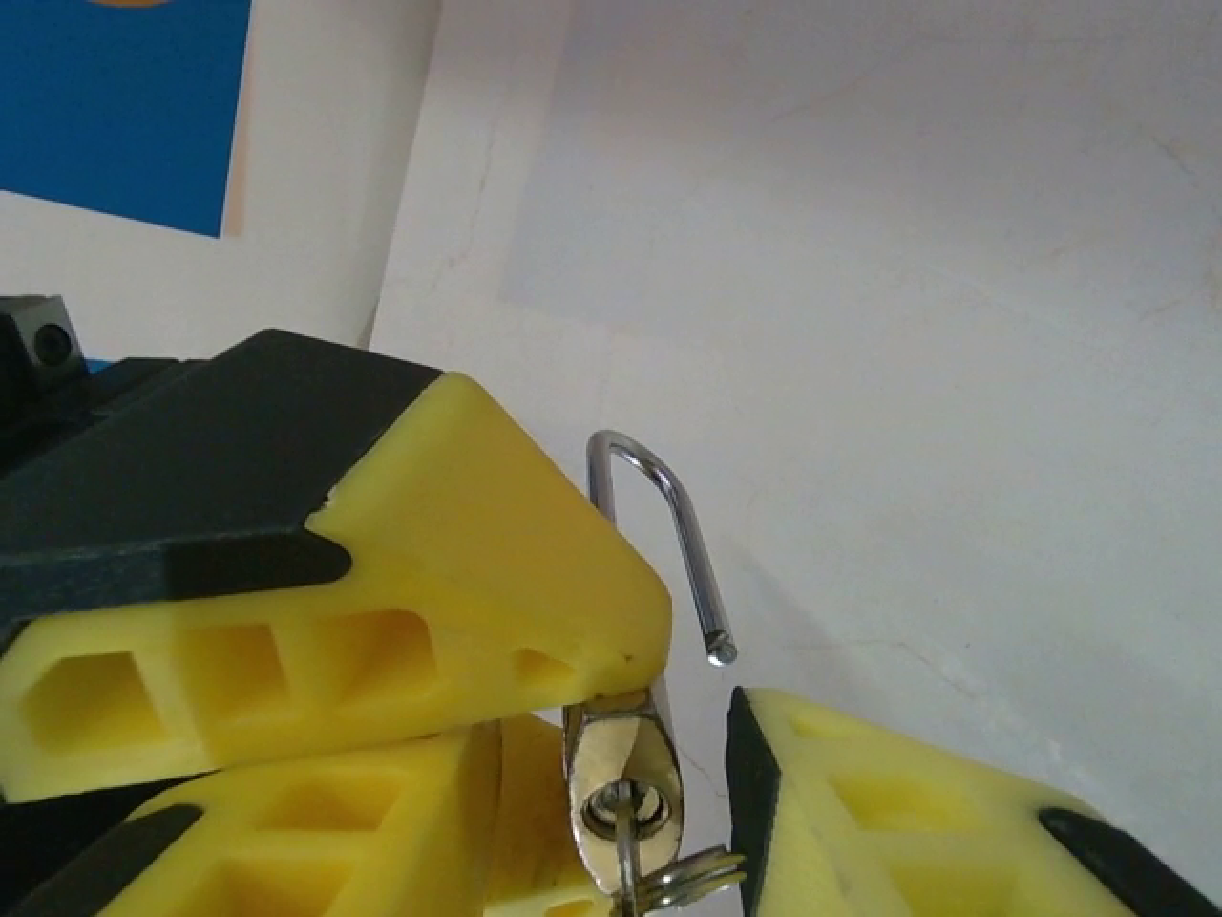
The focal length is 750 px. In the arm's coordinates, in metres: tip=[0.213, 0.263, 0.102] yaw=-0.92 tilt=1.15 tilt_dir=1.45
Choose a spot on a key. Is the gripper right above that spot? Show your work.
Key: at (623, 776)
Where the gripper would land: (618, 726)
Gap right in the image ≈ 0.013 m
Gap up in the image ≈ -0.002 m
Image right, in the arm's axes = (cos(yaw), sin(yaw)) = (cos(-0.92), sin(-0.92)) = (0.606, -0.796)
Image up, in the arm's axes = (-sin(yaw), cos(yaw)) = (0.796, 0.606)
Move = gap right * image right + gap up * image up = 0.013 * (0.606, -0.796) + (-0.002) * (0.796, 0.606) = (0.006, -0.012) m
Target = tip + move = (0.213, 0.263) + (0.006, -0.012) = (0.219, 0.251) m
Distance to move = sqrt(0.006^2 + (-0.012)^2) = 0.013 m
Lined up (within 0.02 m)? 0.013 < 0.02, so yes
